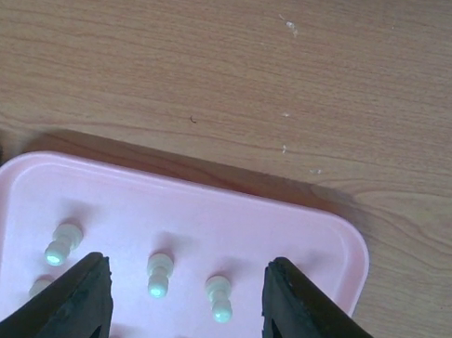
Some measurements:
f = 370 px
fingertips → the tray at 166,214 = 4.6 inches.
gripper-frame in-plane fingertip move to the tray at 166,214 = 0.6 inches to the left, then 2.2 inches down.
